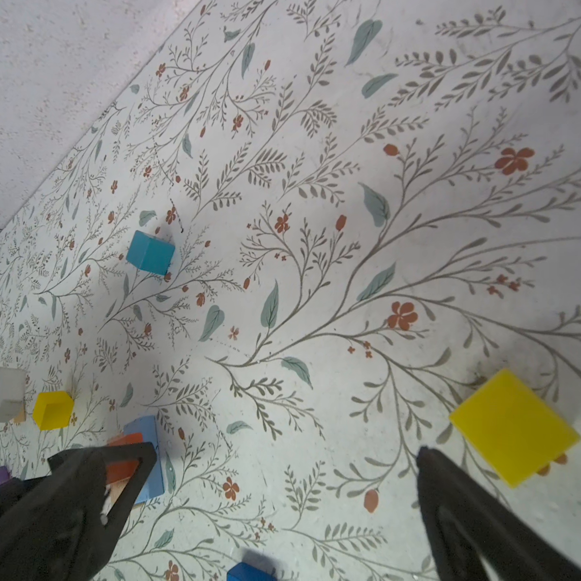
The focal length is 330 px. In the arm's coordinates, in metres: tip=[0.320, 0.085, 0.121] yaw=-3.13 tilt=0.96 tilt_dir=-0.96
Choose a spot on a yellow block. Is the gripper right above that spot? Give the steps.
Yellow block: pixel (514, 432)
Spot straight below the gripper: (382, 426)
Gap right in the image ≈ 0.059 m
Gap up in the image ≈ 0.004 m
Image right, in the arm's axes = (cos(yaw), sin(yaw)) = (cos(-3.13), sin(-3.13)) = (-1.000, -0.012)
Image up, in the arm's axes = (-sin(yaw), cos(yaw)) = (0.012, -1.000)
Move = gap right × image right + gap up × image up = 0.059 × (-1.000, -0.012) + 0.004 × (0.012, -1.000) = (-0.059, -0.005) m
New position = tip + move = (0.320, 0.085) + (-0.059, -0.005) = (0.261, 0.080) m
Distance to move = √((-0.059)² + (-0.005)²) = 0.059 m
Lined up (within 0.02 m)? 0.059 ≥ 0.02, so no
